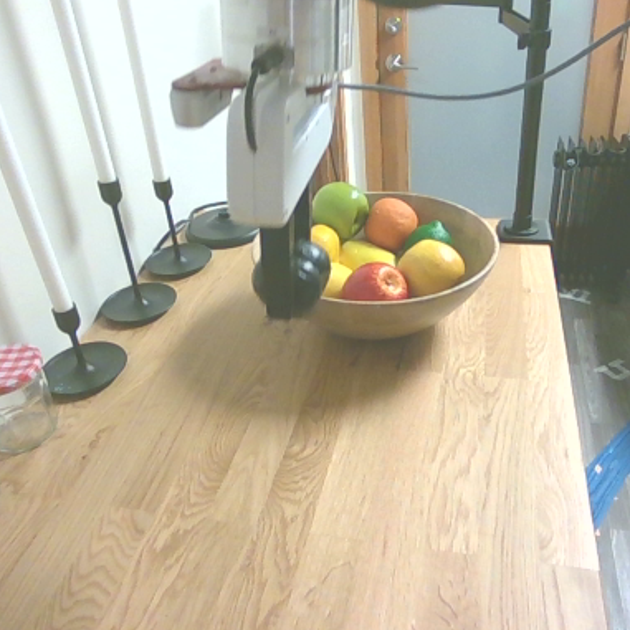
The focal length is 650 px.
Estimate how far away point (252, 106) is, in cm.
36.0
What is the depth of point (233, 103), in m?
0.37
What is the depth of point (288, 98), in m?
0.38
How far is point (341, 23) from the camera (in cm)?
41.2
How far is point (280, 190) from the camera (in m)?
0.38
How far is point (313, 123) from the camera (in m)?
0.46
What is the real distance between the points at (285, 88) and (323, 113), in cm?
12.0
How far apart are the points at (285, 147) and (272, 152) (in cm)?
0.9
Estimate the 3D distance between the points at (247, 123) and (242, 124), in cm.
0.9
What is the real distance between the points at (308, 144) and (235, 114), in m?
0.09
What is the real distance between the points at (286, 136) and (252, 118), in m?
0.03
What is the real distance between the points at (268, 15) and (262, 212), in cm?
11.9
